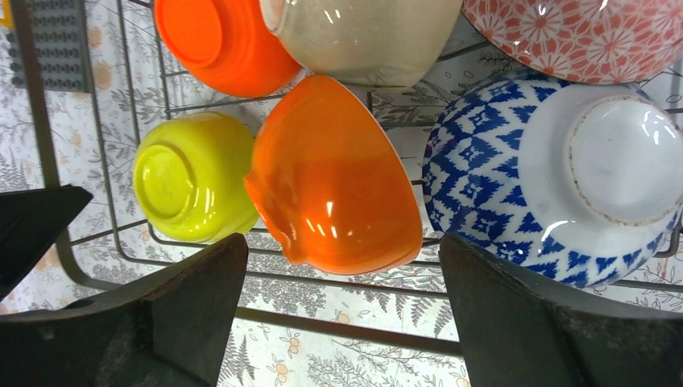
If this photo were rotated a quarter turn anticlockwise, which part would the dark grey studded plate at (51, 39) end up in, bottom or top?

bottom

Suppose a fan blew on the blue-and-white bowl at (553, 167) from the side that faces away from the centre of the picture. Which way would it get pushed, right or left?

left

